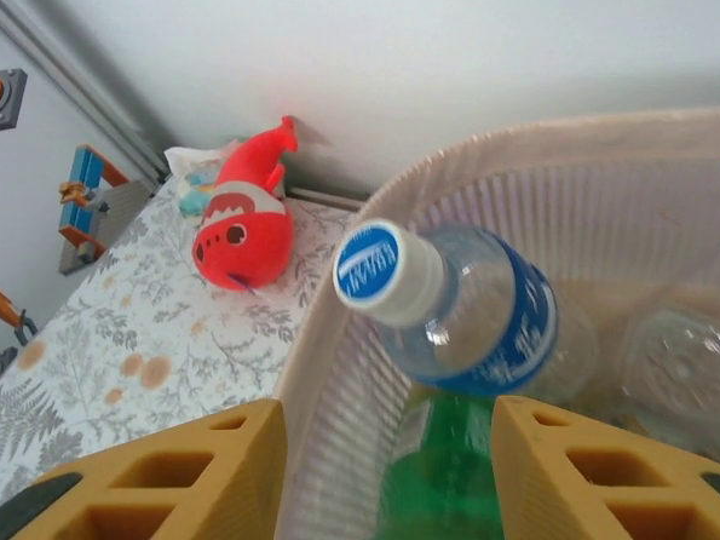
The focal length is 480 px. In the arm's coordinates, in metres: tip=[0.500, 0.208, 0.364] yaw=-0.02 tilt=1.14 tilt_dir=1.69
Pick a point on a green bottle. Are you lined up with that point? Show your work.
Green bottle: pixel (439, 480)
Spot straight below the gripper: (471, 513)
Error right in the picture ≈ -0.010 m
Error up in the picture ≈ 0.012 m
Picture right, in the arm's axes = (cos(yaw), sin(yaw)) = (cos(-0.02), sin(-0.02)) = (1.000, -0.020)
Picture up, in the arm's axes = (-sin(yaw), cos(yaw)) = (0.020, 1.000)
Move = error right × picture right + error up × picture up = -0.010 × (1.000, -0.020) + 0.012 × (0.020, 1.000) = (-0.010, 0.012) m
New position = tip + move = (0.500, 0.208) + (-0.010, 0.012) = (0.490, 0.220) m
Distance to move = √((-0.010)² + 0.012²) = 0.016 m
Lined up (within 0.02 m)? 0.016 < 0.02, so yes
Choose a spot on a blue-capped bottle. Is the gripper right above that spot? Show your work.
Blue-capped bottle: pixel (458, 310)
Spot straight below the gripper: (471, 513)
Error right in the picture ≈ 0.010 m (as if seen from straight overhead; perspective puts the point's pixel left of the landing spot)
Error up in the picture ≈ 0.051 m
Picture right, in the arm's axes = (cos(yaw), sin(yaw)) = (cos(-0.02), sin(-0.02)) = (1.000, -0.020)
Picture up, in the arm's axes = (-sin(yaw), cos(yaw)) = (0.020, 1.000)
Move = error right × picture right + error up × picture up = 0.010 × (1.000, -0.020) + 0.051 × (0.020, 1.000) = (0.011, 0.051) m
New position = tip + move = (0.500, 0.208) + (0.011, 0.051) = (0.511, 0.259) m
Distance to move = √(0.011² + 0.051²) = 0.052 m
Lined up (within 0.02 m)? 0.052 ≥ 0.02, so no
